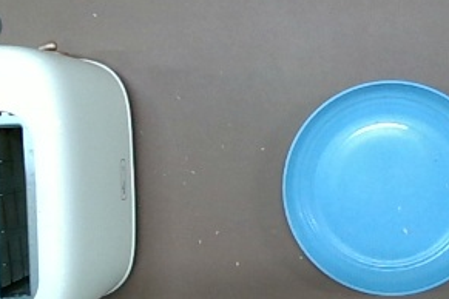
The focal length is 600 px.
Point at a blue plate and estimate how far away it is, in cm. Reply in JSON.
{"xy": [392, 171], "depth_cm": 56.5}
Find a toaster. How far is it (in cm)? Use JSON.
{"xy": [39, 114], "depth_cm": 43.8}
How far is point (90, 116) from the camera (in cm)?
48.9
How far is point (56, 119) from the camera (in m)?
0.441
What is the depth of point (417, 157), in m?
0.562
